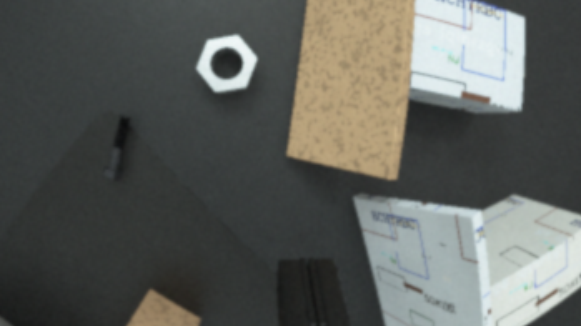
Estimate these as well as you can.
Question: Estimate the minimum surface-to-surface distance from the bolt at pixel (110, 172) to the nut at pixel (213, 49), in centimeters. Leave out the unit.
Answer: 5

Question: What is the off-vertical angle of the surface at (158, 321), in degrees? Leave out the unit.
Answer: 0

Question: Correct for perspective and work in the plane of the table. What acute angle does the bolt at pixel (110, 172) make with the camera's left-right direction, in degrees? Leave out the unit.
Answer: 74

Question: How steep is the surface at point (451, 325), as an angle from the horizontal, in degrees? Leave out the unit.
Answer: 72

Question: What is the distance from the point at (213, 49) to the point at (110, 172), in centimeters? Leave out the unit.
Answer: 10

